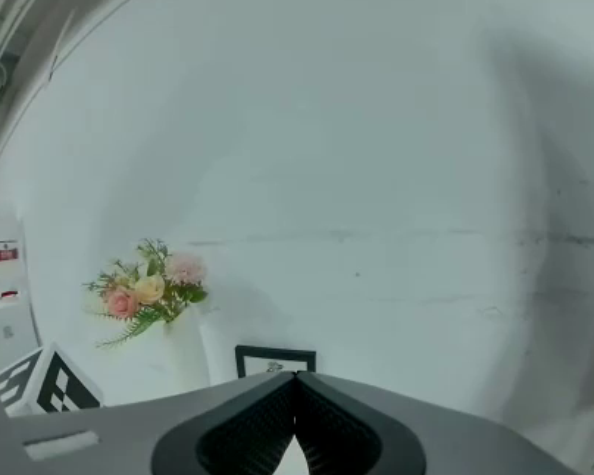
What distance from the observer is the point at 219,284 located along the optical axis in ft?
1.294

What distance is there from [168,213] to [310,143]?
31.4 centimetres

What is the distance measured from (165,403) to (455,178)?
0.417 m

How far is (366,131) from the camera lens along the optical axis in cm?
34.1

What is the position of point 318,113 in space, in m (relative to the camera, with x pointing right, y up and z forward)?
(0.036, 0.211, 0.360)

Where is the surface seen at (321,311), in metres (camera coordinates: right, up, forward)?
(0.040, -0.121, 0.351)

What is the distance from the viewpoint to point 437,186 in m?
0.314

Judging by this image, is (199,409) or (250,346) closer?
(199,409)

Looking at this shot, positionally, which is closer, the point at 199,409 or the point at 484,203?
the point at 199,409

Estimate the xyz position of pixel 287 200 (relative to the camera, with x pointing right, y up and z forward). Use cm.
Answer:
(-1.6, 6.1, 36.8)

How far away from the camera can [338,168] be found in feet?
1.147

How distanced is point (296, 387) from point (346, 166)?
0.326 meters

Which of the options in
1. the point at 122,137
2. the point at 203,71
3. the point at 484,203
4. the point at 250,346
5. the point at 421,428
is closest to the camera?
the point at 421,428

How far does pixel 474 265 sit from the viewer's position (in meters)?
0.296

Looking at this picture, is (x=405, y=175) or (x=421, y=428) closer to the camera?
(x=421, y=428)

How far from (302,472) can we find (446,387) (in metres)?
0.311

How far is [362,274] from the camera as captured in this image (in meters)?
0.338

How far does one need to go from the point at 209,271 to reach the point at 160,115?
0.382 meters

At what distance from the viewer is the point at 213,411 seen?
2.41 inches

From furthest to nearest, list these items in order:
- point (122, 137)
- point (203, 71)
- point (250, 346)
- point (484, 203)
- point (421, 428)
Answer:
point (122, 137), point (203, 71), point (250, 346), point (484, 203), point (421, 428)

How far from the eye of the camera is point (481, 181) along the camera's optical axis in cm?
29.6

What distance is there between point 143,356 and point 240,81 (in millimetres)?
672

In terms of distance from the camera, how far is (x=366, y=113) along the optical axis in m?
0.341
